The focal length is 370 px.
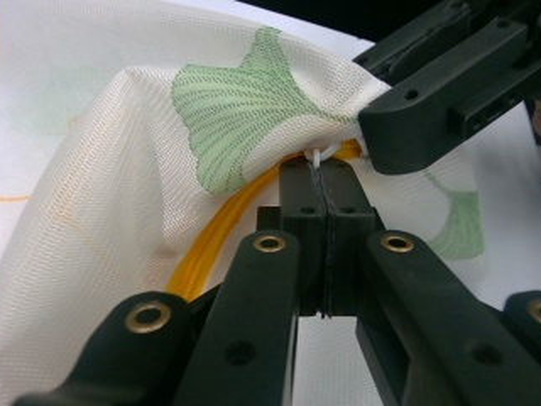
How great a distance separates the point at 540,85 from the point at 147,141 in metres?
0.110

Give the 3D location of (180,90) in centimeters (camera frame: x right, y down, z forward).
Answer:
(-2.5, -3.1, 10.3)

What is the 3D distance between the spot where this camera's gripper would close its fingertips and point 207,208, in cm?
3.0

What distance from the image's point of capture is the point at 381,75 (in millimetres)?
114

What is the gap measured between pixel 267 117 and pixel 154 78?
33 millimetres

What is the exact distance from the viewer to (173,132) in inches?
4.16

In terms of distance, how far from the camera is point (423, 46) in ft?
0.373

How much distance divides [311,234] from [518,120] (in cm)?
28.7

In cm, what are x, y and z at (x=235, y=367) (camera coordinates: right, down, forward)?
(-0.4, 2.0, 4.5)

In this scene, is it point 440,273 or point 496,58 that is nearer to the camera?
point 440,273

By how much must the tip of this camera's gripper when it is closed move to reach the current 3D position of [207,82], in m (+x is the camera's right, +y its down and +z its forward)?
(-0.028, -0.029, -0.004)

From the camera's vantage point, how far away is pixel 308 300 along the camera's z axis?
80mm

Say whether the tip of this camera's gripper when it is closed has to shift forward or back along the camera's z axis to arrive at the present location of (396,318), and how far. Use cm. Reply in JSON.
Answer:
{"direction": "back", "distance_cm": 5.0}

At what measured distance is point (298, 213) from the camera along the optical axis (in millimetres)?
77

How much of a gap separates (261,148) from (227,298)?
2.07 inches

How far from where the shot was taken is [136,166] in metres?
0.107

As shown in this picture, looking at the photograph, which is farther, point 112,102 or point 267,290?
point 112,102

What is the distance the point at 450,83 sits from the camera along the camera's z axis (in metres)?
0.093

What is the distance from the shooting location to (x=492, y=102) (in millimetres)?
93

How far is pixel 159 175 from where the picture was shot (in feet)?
0.361

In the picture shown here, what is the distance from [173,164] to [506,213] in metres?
0.203

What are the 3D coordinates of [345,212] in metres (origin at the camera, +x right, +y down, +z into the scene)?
(0.016, 0.002, 0.079)

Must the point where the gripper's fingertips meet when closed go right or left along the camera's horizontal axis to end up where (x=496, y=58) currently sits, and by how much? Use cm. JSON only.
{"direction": "right", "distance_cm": 5.0}

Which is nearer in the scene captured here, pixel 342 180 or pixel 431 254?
pixel 431 254

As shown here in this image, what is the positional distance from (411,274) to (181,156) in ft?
0.236
